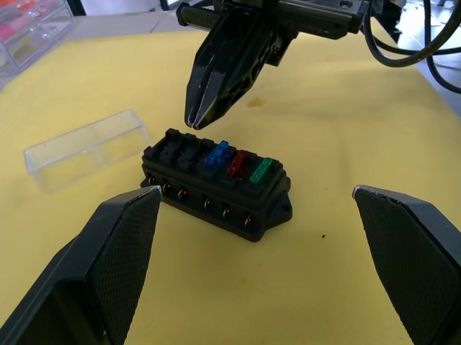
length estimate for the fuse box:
100 mm
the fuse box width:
48 mm
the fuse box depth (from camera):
156 mm
